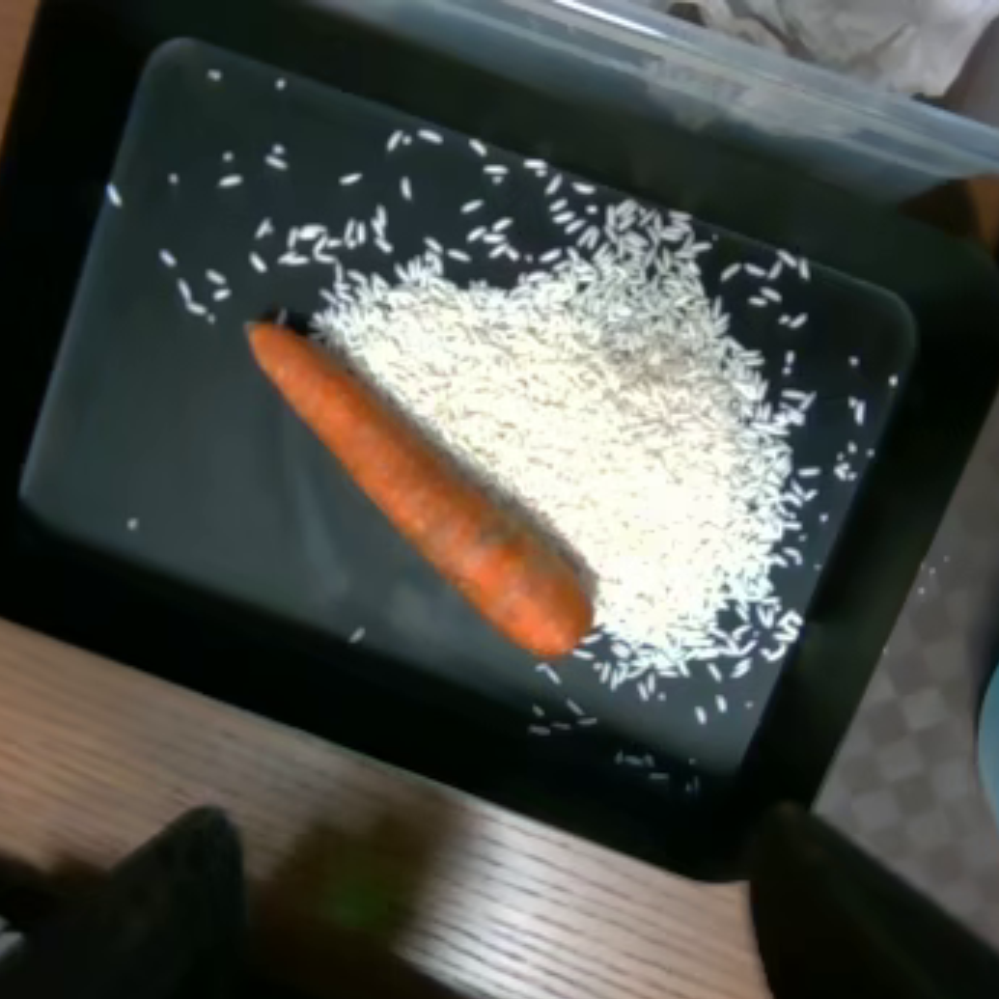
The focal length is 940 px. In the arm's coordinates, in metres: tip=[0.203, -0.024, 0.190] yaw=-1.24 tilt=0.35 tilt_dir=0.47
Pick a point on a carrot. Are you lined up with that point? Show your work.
Carrot: at (490, 554)
Where the gripper would land: (514, 577)
Offset right in the image ≈ -0.007 m
Offset up in the image ≈ 0.007 m
Image right, in the arm's axes = (cos(yaw), sin(yaw)) = (cos(-1.24), sin(-1.24)) = (0.325, -0.946)
Image up, in the arm's axes = (-sin(yaw), cos(yaw)) = (0.946, 0.325)
Move = offset right * image right + offset up * image up = -0.007 * (0.325, -0.946) + 0.007 * (0.946, 0.325) = (0.004, 0.009) m
Target = tip + move = (0.203, -0.024) + (0.004, 0.009) = (0.207, -0.015) m
Distance to move = sqrt(0.004^2 + 0.009^2) = 0.010 m
Lined up (within 0.02 m)? 0.010 < 0.02, so yes
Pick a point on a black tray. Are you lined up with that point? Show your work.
Black tray: at (65, 554)
Where the gripper would land: (514, 577)
Offset right in the image ≈ -0.146 m
Offset up in the image ≈ -0.001 m
Image right, in the arm's axes = (cos(yaw), sin(yaw)) = (cos(-1.24), sin(-1.24)) = (0.325, -0.946)
Image up, in the arm's axes = (-sin(yaw), cos(yaw)) = (0.946, 0.325)
Move = offset right * image right + offset up * image up = -0.146 * (0.325, -0.946) + (-0.001) * (0.946, 0.325) = (-0.048, 0.138) m
Target = tip + move = (0.203, -0.024) + (-0.048, 0.138) = (0.155, 0.114) m
Distance to move = sqrt((-0.048)^2 + 0.138^2) = 0.146 m
Lined up (within 0.02 m)? 0.146 >= 0.02, so no
